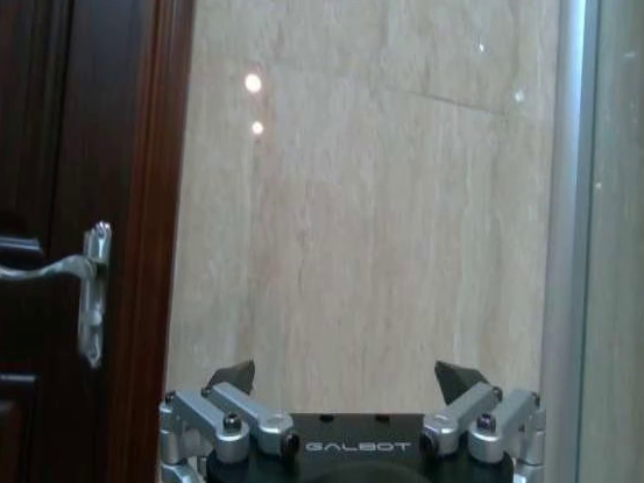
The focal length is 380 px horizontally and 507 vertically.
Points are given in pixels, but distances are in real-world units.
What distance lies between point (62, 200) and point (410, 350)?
0.495 meters

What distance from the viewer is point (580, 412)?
0.493 metres

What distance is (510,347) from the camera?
520mm

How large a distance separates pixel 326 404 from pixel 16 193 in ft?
1.525

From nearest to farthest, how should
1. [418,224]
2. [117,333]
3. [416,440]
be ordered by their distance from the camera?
[416,440]
[117,333]
[418,224]

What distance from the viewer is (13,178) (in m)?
0.510

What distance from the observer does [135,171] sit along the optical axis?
1.416ft

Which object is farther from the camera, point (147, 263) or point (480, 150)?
point (480, 150)

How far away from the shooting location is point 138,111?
0.438 m

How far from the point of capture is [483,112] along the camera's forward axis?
0.524 m

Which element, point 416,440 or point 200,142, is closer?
point 416,440

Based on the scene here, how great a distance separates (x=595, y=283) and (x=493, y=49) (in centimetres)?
27.8

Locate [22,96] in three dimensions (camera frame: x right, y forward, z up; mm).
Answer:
(-406, 515, 148)

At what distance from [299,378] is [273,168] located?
0.200 meters

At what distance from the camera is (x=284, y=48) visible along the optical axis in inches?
19.00

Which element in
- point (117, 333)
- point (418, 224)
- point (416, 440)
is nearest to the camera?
point (416, 440)

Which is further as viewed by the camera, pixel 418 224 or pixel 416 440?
pixel 418 224

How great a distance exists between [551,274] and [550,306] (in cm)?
3.4

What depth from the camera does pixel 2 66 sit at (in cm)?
51.3

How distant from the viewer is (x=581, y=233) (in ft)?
1.644

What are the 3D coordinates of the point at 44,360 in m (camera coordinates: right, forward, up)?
(-0.374, 0.510, -0.121)

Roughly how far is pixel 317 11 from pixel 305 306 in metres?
0.286

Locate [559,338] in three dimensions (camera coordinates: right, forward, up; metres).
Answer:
(0.321, 0.503, -0.098)
